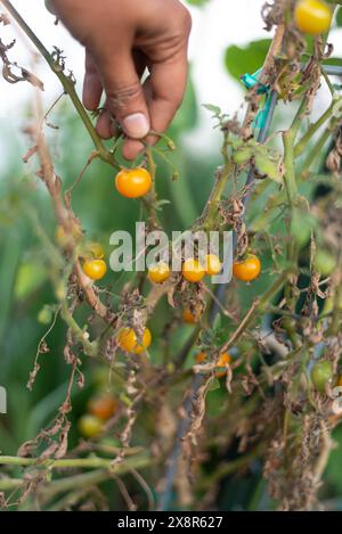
Operator: gripper aperture needed for the ripe tomato near 133,182 in centimeters? Roughly is fine.
Robot: Roughly 3 cm
Operator: Figure out the length of the unripe green tomato near 322,375. (Unit: centimeters) Roughly is fine.
Robot: Roughly 3 cm
Operator: Find the distance between the unripe green tomato near 322,375 and the camera. (Unit: centimeters) Roughly is fine.
Robot: Roughly 94 cm
